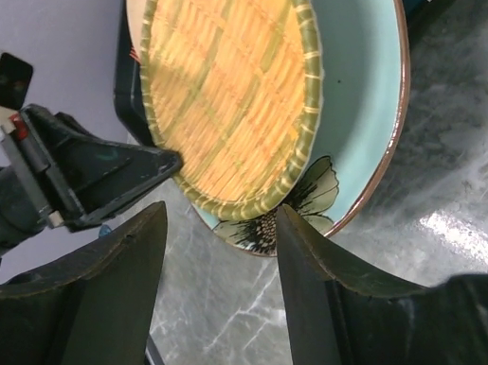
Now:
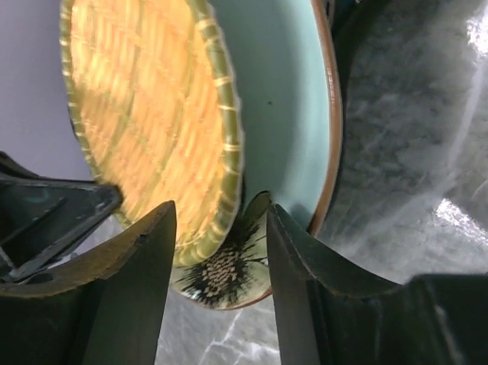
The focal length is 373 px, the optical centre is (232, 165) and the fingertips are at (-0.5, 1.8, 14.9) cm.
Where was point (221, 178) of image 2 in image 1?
[294, 138]
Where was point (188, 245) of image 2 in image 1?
[249, 201]
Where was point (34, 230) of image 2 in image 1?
[104, 183]
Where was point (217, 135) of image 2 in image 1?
[294, 103]
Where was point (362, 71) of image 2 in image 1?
[415, 64]
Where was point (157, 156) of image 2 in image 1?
[224, 125]
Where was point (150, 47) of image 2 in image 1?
[233, 29]
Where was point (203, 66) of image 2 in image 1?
[289, 44]
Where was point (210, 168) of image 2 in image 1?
[282, 132]
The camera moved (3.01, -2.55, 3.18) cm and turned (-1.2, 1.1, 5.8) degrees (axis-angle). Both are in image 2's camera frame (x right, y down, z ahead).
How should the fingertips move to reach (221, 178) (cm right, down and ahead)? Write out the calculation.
Same point in image 1: (294, 138)
Lens distortion: small
Corrected for the turn = (294, 138) rotated by (1.2, -1.1, -5.8) degrees = (283, 124)
Disparity in x = 283 - 221 = 62 px
Pixels from centre = 283 - 232 = 51 px
Depth = (focal length * move right - pixels from centre * move ahead) / disparity = (373 * 3.01 - 51 * 3.18) / 62 = (1122.73 - 162.18) / 62 = 960.55 / 62 = 15.5 cm
Right of the camera = (x - centre x) * depth / focal length = (221 - 232) * 15.5 / 373 = -0.5 cm
Down from the camera = (y - centre y) * depth / focal length = (178 - 165) * 15.5 / 373 = 0.5 cm
From the fingertips = (right, down, depth) - fingertips = (-0.5, 0.5, 15.5) - (-0.5, 1.8, 14.9) = (0.0, -1.3, 0.6) cm
Between the fingers? maybe
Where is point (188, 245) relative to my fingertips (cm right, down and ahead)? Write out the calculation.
Same point in image 1: (249, 201)
Lens distortion: small
Corrected for the turn = (249, 201) rotated by (1.2, -1.1, -5.8) degrees = (245, 192)
Disparity in x = 245 - 188 = 57 px
Pixels from centre = 245 - 232 = 13 px
Depth = (focal length * move right - pixels from centre * move ahead) / disparity = (373 * 3.01 - 13 * 3.18) / 57 = (1122.73 - 41.34) / 57 = 1081.39 / 57 = 19.0 cm
Right of the camera = (x - centre x) * depth / focal length = (188 - 232) * 19.0 / 373 = -2.2 cm
Down from the camera = (y - centre y) * depth / focal length = (245 - 165) * 19.0 / 373 = 4.1 cm
From the fingertips = (right, down, depth) - fingertips = (-2.2, 4.1, 19.0) - (-0.5, 1.8, 14.9) = (-1.7, 2.3, 4.1) cm
Between the fingers? no
